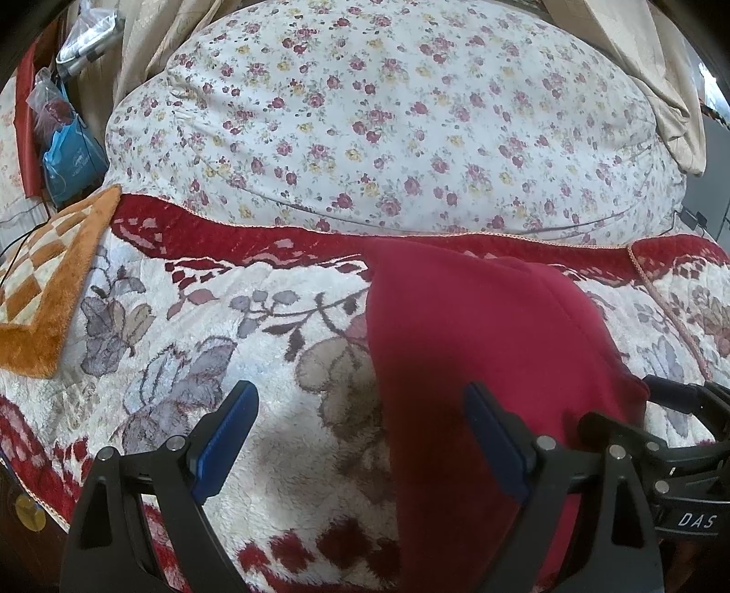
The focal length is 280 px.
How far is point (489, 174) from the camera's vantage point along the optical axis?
402mm

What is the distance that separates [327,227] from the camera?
454mm

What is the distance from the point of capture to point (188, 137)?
404 millimetres

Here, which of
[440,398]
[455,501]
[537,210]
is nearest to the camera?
[455,501]

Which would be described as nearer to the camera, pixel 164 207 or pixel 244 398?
pixel 244 398

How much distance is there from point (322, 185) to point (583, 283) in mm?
430

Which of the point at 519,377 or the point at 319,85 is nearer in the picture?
the point at 519,377

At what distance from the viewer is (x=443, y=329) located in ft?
0.497

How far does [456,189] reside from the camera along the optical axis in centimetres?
41.2

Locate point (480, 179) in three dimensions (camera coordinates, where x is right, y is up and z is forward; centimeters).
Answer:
(19.9, 21.2, 40.6)

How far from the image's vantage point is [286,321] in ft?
0.844

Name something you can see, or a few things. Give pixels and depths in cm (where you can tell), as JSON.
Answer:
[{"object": "orange checked cushion", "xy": [49, 283]}, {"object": "blue plastic bag", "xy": [68, 164]}, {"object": "plush floral blanket", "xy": [191, 329], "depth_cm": 25.6}, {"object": "red garment", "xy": [479, 329], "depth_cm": 15.0}]

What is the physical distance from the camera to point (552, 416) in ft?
0.388

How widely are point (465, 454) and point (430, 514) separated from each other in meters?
0.032

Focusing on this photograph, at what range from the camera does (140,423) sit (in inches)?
6.63

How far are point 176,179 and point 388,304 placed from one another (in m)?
0.515

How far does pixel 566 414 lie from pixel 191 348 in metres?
0.300

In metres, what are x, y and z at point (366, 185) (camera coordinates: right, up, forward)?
(0.008, 0.192, 0.418)
